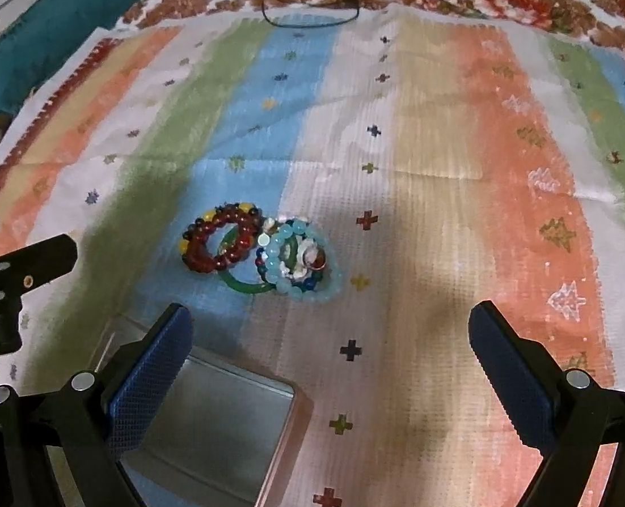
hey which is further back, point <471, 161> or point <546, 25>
Point <546, 25>
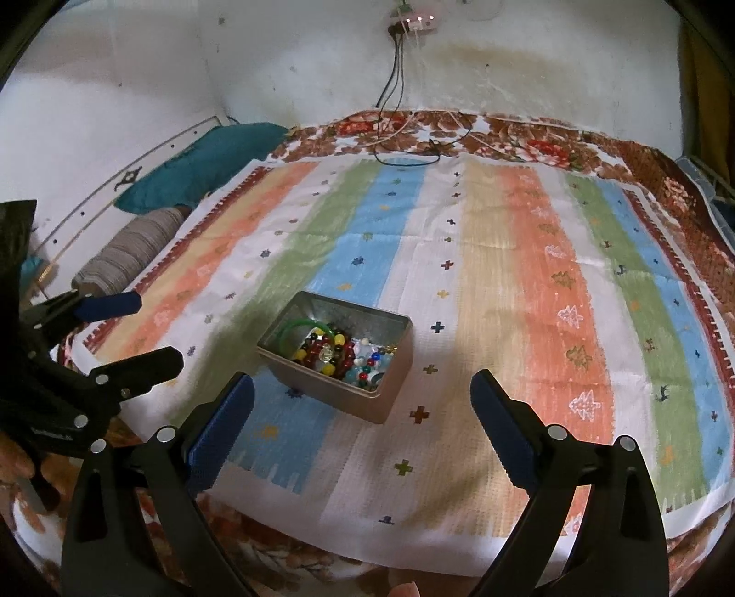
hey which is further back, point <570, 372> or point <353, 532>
Point <570, 372>
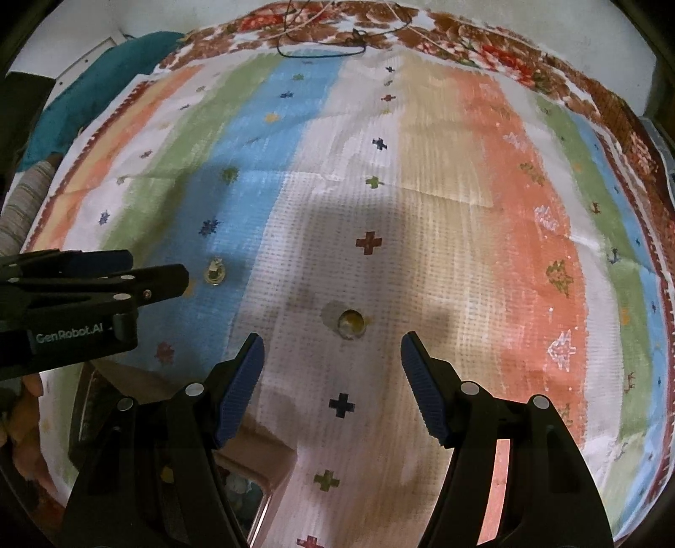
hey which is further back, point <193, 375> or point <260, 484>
Point <193, 375>
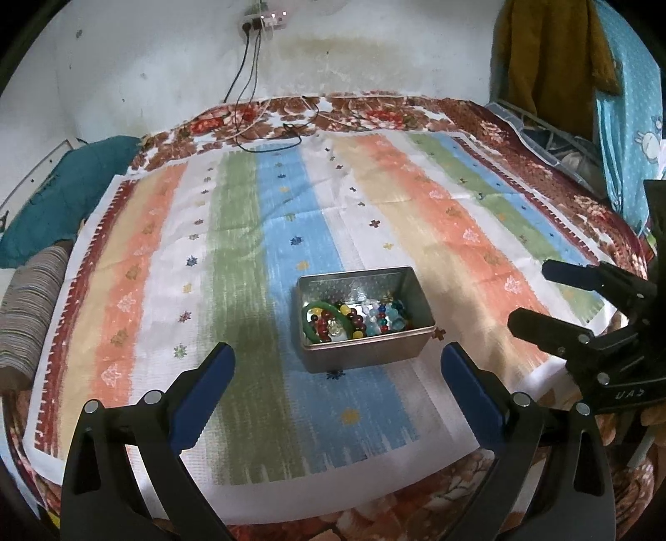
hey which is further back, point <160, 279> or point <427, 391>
Point <160, 279>
